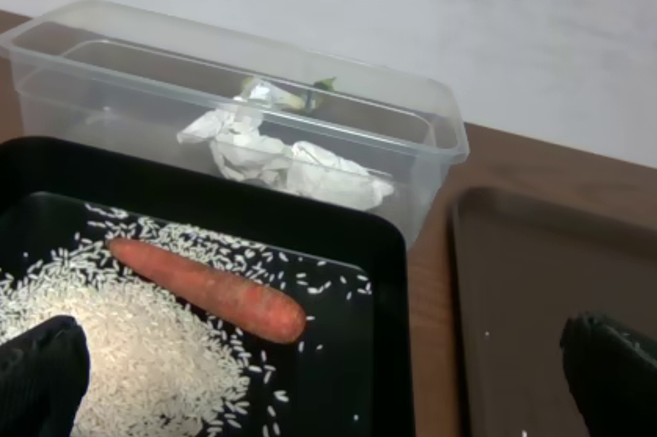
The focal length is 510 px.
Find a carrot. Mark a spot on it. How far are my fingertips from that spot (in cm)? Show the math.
Where the fingertips would meet: at (317, 340), depth ≈ 9.5 cm
Carrot: at (243, 301), depth ≈ 28.2 cm
Forward = object depth - fingertip depth = 28.2 - 9.5 = 18.7 cm
Right of the fingertips ≈ -4.3 cm
Down from the fingertips ≈ 4.5 cm
Total distance = sqrt(forward^2 + right^2 + down^2) = sqrt(18.7^2 + (-4.3)^2 + 4.5^2) = 19.7 cm
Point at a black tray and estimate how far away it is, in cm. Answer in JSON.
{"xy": [7, 212], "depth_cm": 33.4}
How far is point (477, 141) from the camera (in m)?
0.590
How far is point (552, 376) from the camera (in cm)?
31.2
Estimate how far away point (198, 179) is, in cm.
34.7
